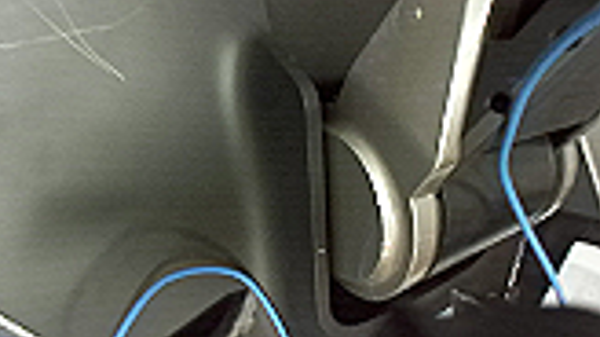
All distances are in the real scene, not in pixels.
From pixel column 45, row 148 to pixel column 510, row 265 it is 45.1cm.
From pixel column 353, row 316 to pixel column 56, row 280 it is 19.0cm.
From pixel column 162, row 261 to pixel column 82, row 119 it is 9.2cm.
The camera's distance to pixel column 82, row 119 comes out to 17.2cm.
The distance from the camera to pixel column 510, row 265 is 38.2cm.
